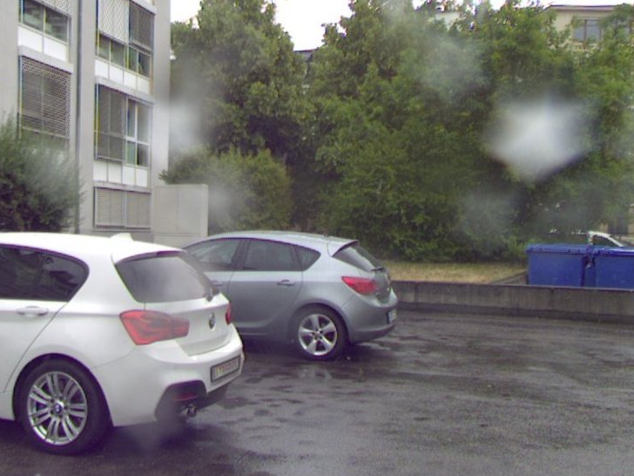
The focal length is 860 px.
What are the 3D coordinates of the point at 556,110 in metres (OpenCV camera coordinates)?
(6.21, -3.26, 24.23)

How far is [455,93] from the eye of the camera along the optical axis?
24.1m

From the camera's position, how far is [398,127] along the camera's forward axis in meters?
24.9

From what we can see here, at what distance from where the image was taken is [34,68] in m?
22.7

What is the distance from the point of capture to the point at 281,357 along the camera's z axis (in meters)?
10.4

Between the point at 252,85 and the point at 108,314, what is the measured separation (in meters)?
33.2

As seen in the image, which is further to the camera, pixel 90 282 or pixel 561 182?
pixel 561 182

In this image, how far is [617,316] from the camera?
14.7 metres

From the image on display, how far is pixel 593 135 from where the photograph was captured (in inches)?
911

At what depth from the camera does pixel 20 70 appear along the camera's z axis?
21.6m

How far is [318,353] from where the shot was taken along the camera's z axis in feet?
34.2

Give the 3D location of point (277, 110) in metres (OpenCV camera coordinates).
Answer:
(-1.88, -5.58, 39.35)

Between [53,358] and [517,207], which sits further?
[517,207]

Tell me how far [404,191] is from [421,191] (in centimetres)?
99

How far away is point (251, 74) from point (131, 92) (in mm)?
11951

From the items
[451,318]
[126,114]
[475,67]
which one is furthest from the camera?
[126,114]

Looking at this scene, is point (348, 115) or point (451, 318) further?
point (348, 115)

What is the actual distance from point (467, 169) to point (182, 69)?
20626 millimetres

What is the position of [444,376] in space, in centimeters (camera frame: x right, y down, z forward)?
(132, 141, 955)

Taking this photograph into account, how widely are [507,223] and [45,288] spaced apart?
19.4m

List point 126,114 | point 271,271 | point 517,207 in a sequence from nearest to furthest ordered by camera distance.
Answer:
point 271,271 < point 517,207 < point 126,114

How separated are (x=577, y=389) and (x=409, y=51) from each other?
18.8 metres

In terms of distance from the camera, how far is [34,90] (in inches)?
890
